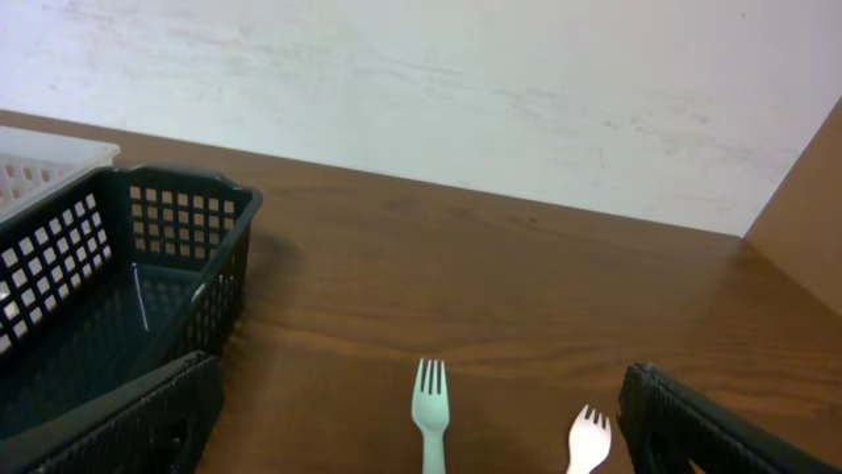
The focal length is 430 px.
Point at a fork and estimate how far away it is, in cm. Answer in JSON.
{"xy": [430, 410], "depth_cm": 28.7}
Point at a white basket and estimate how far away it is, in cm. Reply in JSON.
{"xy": [45, 158], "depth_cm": 33.5}
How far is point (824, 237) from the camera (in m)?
0.544
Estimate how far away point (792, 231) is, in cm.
58.5
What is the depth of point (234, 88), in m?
0.551
